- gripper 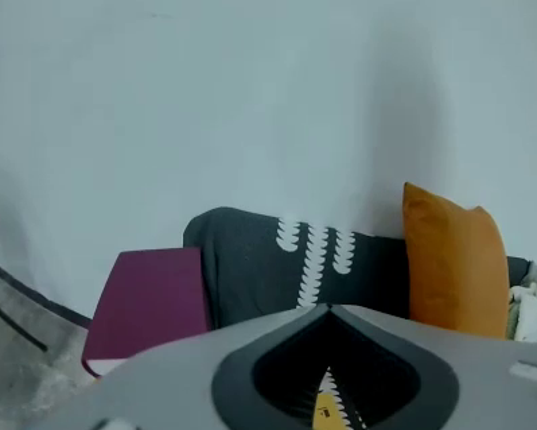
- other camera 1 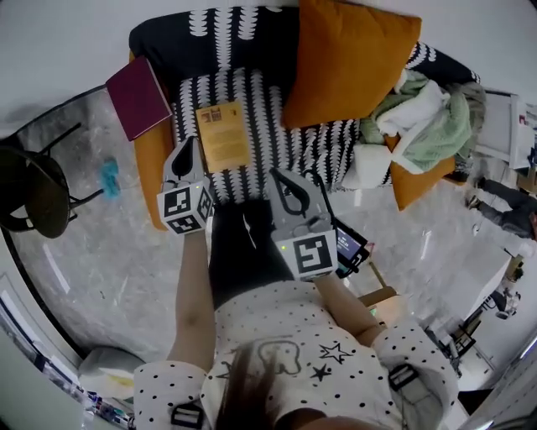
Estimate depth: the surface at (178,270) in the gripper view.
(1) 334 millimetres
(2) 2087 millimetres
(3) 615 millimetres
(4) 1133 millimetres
(1)
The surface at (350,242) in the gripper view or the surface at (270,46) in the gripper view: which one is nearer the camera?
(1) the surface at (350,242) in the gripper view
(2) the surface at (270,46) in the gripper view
(2)
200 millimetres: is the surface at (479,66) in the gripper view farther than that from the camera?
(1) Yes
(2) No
(1)
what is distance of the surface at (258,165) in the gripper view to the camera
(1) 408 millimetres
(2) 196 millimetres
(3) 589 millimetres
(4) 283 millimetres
(1)
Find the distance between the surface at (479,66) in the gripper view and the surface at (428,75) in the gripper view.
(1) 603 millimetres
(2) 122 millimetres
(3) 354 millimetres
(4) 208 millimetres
(4)
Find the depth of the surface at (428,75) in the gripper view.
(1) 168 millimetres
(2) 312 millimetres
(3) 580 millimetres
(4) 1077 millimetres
(2)
